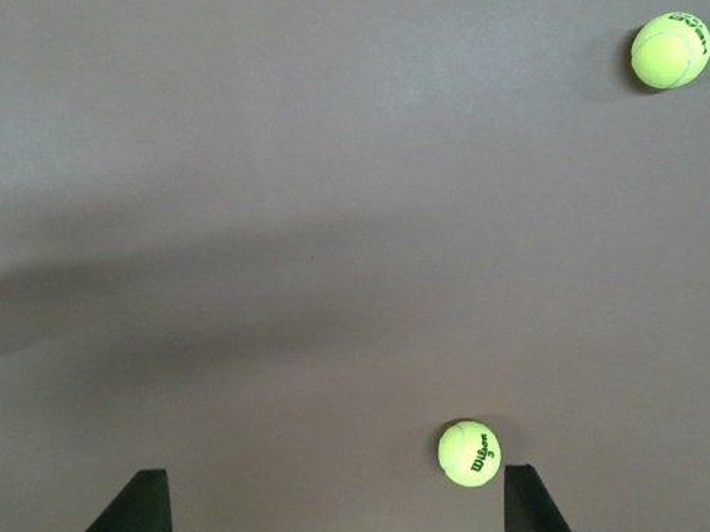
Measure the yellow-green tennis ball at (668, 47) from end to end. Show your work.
True size: about 6.6 cm
Opposite edges: (646, 25), (697, 76)
Size in pixels = sqrt((697 - 646)^2 + (76 - 25)^2) = 72 px
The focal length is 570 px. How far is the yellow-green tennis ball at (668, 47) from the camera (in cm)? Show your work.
Depth = focal length * true size / size in pixels = 570 * 6.6 / 72 = 52.2 cm
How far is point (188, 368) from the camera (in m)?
0.65
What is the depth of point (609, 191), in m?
0.59
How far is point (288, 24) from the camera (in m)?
0.56
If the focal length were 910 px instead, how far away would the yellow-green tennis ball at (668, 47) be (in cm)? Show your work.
Depth = focal length * true size / size in pixels = 910 * 6.6 / 72 = 83.4 cm
